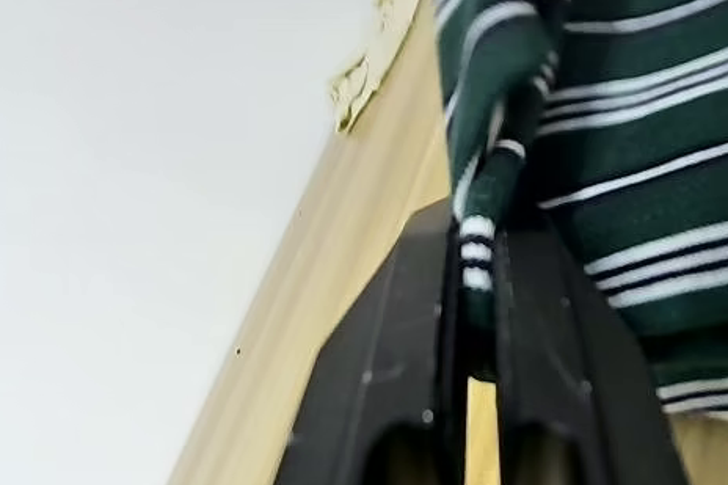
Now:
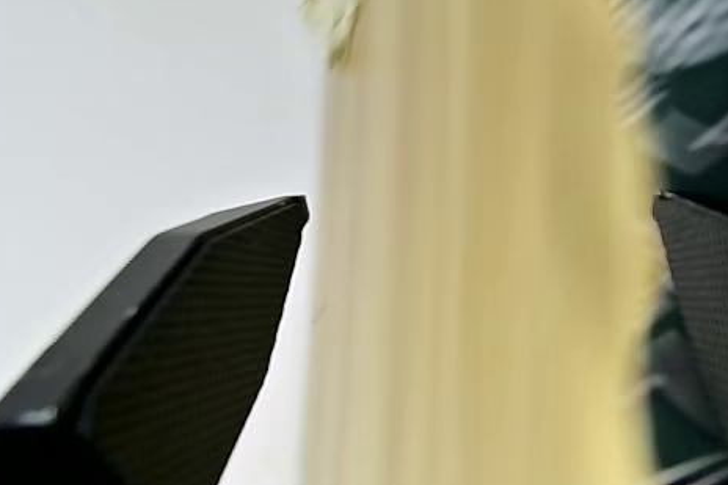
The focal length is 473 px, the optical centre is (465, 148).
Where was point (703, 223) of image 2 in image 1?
on the gripper
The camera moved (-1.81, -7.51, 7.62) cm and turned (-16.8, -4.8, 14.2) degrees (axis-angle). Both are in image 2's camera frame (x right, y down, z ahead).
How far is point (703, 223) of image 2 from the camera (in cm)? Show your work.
Same point in image 1: it moves with the camera, so can't triangulate
Depth by eye ≈ 7.9 cm
